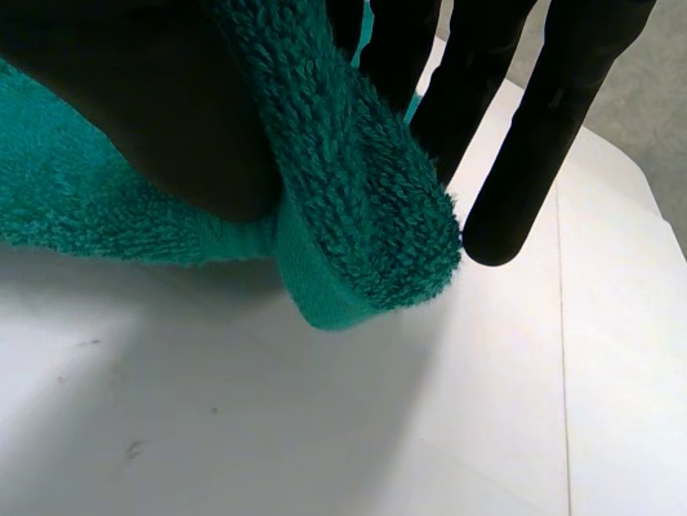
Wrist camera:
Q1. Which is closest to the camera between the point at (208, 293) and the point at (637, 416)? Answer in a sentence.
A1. In the depth comparison of the point at (208, 293) and the point at (637, 416), the closer one is the point at (208, 293).

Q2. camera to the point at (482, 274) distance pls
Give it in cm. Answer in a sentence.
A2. Looking through the camera, the point at (482, 274) is about 26.0 centimeters away.

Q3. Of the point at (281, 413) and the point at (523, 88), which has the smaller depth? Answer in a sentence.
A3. Of the point at (281, 413) and the point at (523, 88), the shallower in depth is the point at (281, 413).

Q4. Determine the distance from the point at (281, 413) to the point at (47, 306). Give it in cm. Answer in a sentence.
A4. The point at (47, 306) lies at a distance from the point at (281, 413) of about 7.7 centimeters.

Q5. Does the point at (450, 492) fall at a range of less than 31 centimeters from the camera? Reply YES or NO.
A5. YES.

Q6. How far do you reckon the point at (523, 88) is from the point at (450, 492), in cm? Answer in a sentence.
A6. The 3D distance between the point at (523, 88) and the point at (450, 492) comes to 55.5 centimeters.

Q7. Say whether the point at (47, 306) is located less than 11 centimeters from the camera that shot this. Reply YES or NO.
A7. NO.

